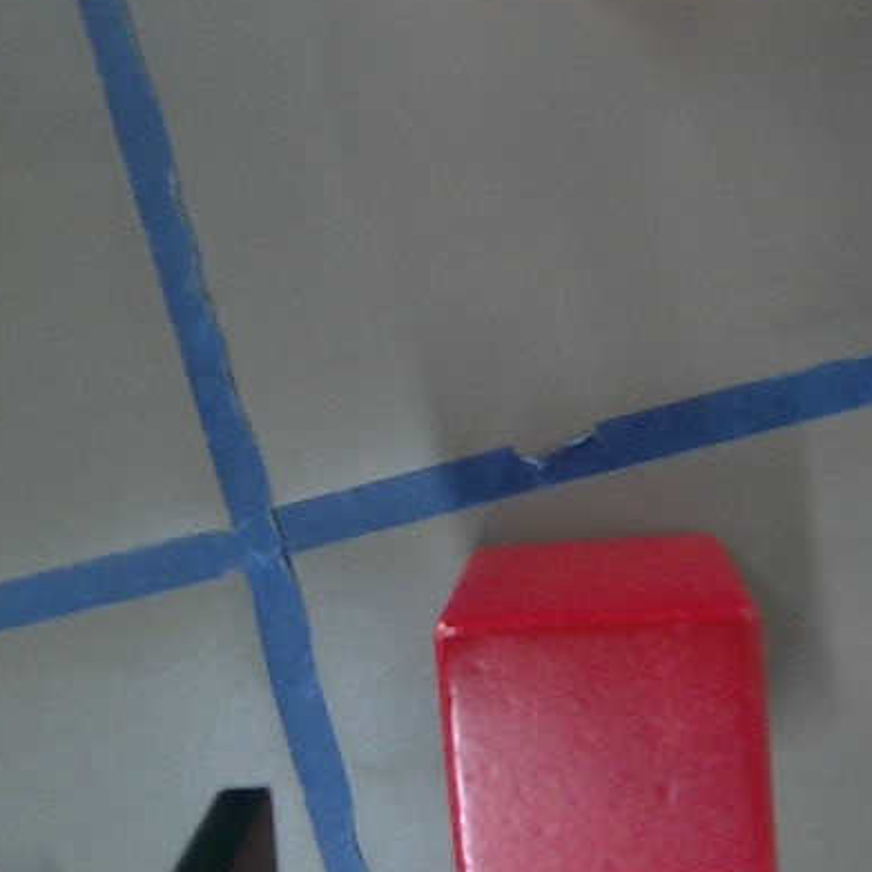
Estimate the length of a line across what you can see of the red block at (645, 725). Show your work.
Actual size: about 4.9 cm
Edge pixels: (444, 739), (766, 718)
Size in the image = sqrt((766 - 444)^2 + (739 - 718)^2) = 323 px
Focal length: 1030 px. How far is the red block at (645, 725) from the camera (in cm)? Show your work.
Depth = focal length * actual size / size in the image = 1030 * 4.9 / 323 = 15.6 cm
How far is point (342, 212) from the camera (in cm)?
19.9
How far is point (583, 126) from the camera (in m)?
0.19
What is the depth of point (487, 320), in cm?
19.9
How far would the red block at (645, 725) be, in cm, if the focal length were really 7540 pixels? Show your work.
Depth = focal length * actual size / size in the image = 7540 * 4.9 / 323 = 114.4 cm
